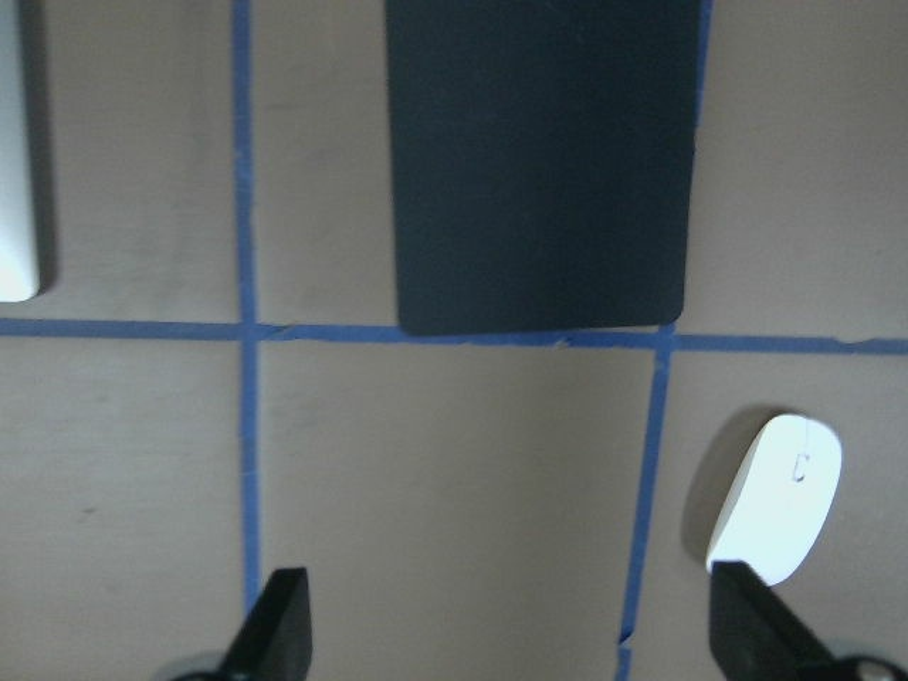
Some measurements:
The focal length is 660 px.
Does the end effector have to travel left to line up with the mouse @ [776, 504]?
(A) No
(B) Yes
A

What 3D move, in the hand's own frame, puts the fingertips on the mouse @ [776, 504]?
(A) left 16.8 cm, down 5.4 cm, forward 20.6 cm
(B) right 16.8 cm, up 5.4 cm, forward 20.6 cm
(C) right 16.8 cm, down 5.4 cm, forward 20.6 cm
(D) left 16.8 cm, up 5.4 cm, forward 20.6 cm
C

